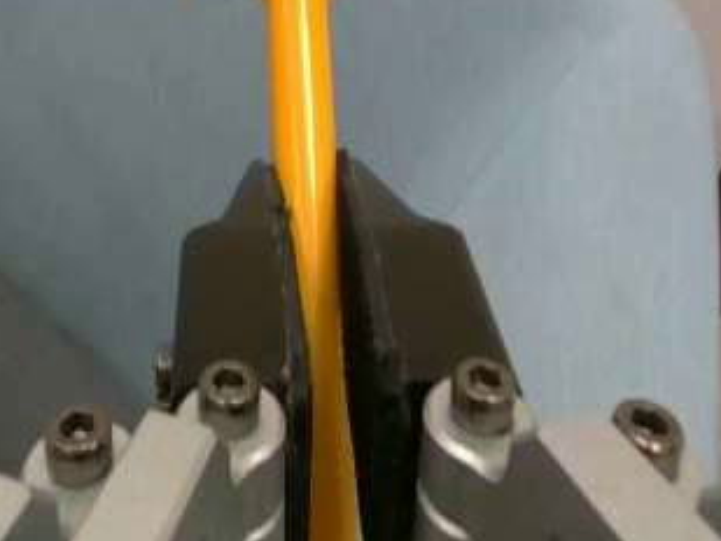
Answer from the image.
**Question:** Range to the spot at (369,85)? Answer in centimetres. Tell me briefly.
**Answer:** About 47.8 centimetres.

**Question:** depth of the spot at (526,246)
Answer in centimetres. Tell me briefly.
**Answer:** Around 40.6 centimetres.

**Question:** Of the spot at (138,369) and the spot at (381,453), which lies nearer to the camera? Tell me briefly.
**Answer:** The spot at (381,453), it seems.

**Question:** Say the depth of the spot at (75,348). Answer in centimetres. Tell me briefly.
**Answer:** 52.2 centimetres or so.

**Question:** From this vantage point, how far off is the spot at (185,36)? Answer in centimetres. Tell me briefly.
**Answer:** Close to 47.9 centimetres.

